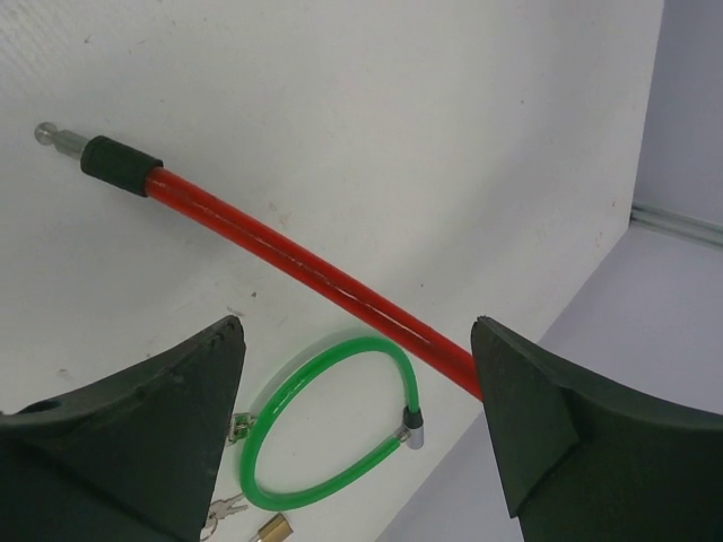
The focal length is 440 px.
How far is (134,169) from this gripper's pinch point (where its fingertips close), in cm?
11.5

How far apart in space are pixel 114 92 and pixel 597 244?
0.72 m

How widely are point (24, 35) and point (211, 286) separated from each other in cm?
14.7

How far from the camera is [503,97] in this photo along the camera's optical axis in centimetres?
38.8

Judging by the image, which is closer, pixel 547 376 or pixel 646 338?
pixel 547 376

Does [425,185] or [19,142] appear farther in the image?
[425,185]

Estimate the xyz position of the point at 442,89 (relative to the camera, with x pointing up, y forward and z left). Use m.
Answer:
(0.140, 0.333, -0.060)

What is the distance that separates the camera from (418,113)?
32.7 centimetres

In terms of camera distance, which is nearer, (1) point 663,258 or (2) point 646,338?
(2) point 646,338

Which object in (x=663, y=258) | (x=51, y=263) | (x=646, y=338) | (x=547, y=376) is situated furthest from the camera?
(x=663, y=258)

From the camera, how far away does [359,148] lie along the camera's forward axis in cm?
30.4

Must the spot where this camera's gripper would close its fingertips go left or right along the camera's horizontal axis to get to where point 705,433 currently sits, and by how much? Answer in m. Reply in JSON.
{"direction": "right", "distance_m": 0.040}

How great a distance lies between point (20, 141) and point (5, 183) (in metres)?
0.02

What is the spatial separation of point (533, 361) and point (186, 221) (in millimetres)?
204

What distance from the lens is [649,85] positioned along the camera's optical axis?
595 millimetres

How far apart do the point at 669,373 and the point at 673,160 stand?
0.35 meters

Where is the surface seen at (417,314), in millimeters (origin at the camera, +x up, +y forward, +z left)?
(-40, 435, -54)

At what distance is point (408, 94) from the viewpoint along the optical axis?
313 millimetres

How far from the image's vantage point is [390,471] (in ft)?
1.76

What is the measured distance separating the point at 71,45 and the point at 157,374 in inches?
6.48

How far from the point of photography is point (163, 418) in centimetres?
8.9

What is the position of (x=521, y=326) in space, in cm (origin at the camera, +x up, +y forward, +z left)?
(-7.7, 63.6, -23.0)

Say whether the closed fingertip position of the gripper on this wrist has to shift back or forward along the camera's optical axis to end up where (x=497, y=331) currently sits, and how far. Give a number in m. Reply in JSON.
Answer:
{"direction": "back", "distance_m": 0.023}

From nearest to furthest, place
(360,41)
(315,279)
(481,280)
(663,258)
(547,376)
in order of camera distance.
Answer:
(547,376) < (315,279) < (360,41) < (481,280) < (663,258)

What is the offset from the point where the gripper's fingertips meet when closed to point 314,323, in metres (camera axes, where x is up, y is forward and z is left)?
(-0.021, 0.194, 0.036)

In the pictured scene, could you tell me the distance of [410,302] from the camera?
0.42 m

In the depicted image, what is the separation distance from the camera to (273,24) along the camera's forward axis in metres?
0.23
